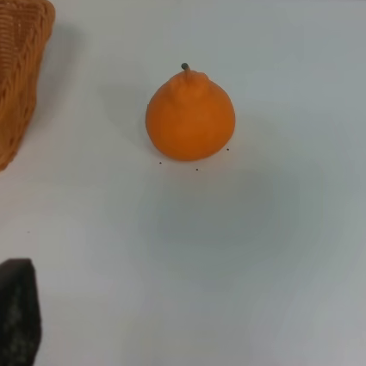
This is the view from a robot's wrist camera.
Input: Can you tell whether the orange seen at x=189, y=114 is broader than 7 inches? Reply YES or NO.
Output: NO
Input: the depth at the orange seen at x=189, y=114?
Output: 0.465 metres
